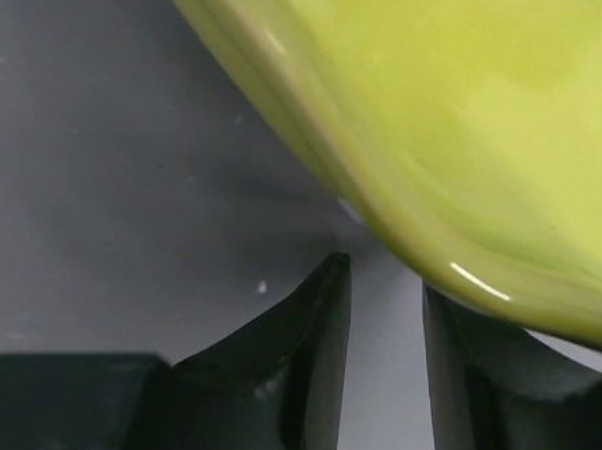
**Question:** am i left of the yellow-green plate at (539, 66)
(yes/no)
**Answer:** yes

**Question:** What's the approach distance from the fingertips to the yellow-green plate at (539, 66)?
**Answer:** About 4.3 centimeters.

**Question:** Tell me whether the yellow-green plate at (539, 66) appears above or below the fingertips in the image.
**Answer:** Above.

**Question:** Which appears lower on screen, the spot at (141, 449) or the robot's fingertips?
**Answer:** The spot at (141, 449).

